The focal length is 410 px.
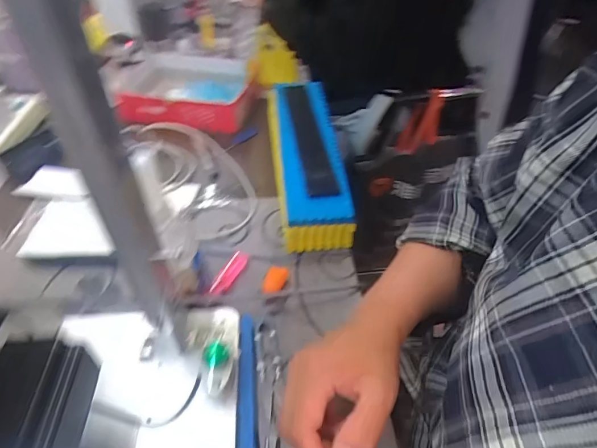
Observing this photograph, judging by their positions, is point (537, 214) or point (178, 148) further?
point (178, 148)

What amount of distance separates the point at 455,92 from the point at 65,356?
772 mm

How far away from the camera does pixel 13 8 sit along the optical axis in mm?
174

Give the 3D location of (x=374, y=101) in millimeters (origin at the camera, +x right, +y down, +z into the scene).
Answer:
(145, -234, 774)

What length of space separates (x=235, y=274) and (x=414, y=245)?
204 mm

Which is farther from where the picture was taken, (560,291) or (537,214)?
(537,214)

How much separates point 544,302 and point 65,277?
48.4 centimetres

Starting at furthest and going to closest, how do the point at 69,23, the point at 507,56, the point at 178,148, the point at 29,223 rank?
the point at 507,56, the point at 178,148, the point at 29,223, the point at 69,23

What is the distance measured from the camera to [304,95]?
2.176 feet

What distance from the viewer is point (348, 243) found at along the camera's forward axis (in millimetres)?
492

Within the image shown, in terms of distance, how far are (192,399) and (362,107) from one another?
63.2 centimetres

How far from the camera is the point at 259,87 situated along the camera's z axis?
0.756 metres

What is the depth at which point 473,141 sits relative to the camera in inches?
34.84

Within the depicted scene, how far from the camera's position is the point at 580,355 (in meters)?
0.204

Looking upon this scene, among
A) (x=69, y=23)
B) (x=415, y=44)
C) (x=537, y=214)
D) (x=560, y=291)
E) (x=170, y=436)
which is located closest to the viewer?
(x=69, y=23)

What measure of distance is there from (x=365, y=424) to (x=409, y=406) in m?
0.158

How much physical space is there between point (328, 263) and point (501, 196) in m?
0.205

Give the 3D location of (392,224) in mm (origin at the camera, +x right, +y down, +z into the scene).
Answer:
(219, 2, 944)

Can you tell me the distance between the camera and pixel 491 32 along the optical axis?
2.361ft

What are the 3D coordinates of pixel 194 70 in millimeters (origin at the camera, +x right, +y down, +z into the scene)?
(-200, -295, 779)

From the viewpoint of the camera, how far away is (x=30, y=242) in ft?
1.515

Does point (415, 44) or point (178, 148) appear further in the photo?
point (415, 44)

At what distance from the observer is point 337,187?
503mm
